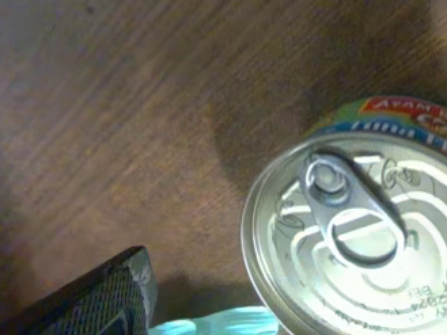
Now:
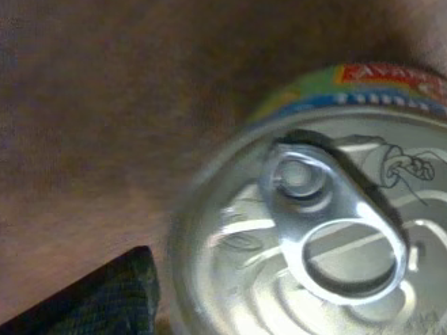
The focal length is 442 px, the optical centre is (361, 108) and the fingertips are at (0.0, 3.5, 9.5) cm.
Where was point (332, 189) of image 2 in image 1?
[349, 187]
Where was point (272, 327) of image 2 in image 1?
[314, 286]
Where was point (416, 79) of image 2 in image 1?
[419, 110]
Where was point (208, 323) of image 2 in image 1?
[270, 280]
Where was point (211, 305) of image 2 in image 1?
[272, 267]
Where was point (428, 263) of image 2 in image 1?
[421, 247]
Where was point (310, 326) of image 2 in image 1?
[339, 287]
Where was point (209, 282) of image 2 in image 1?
[270, 249]
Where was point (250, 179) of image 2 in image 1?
[296, 177]
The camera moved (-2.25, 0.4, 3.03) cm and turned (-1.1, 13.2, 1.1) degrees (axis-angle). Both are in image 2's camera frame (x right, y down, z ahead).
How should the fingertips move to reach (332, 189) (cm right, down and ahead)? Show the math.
Match in image 1: (349, 187)
Lens distortion: small
Without the rotation = (349, 187) rotated by (1.1, -13.2, -1.1) degrees = (246, 182)
Parallax in x = 246 - 332 = -86 px
Pixels from centre = 246 - 361 = -115 px
Depth = (focal length * move right - pixels from centre * move ahead) / parallax = (442 * (-2.25) - (-115) * 3.03) / (-86) = (-994.5 - (-348.45)) / (-86) = -646.05 / (-86) = 7.5 cm
Right of the camera = (x - centre x) * depth / focal length = (332 - 361) * 7.5 / 442 = -0.5 cm
Down from the camera = (y - centre y) * depth / focal length = (189 - 108) * 7.5 / 442 = 1.4 cm
Offset = (right, down, depth) - fingertips = (-0.5, 1.4, 7.5) - (0.0, 3.5, 9.5) = (-0.5, -2.1, -2.0) cm
Between the fingers? no
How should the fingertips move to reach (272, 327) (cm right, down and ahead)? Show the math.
Match in image 1: (314, 286)
Lens distortion: small
Without the rotation = (314, 286) rotated by (1.1, -13.2, -1.1) degrees = (211, 287)
Parallax in x = 211 - 272 = -61 px
Pixels from centre = 211 - 361 = -150 px
Depth = (focal length * move right - pixels from centre * move ahead) / parallax = (442 * (-2.25) - (-150) * 3.03) / (-61) = (-994.5 - (-454.5)) / (-61) = -540 / (-61) = 8.9 cm
Right of the camera = (x - centre x) * depth / focal length = (272 - 361) * 8.9 / 442 = -1.8 cm
Down from the camera = (y - centre y) * depth / focal length = (327 - 108) * 8.9 / 442 = 4.4 cm
Offset = (right, down, depth) - fingertips = (-1.8, 4.4, 8.9) - (0.0, 3.5, 9.5) = (-1.8, 0.9, -0.6) cm
Between the fingers? yes
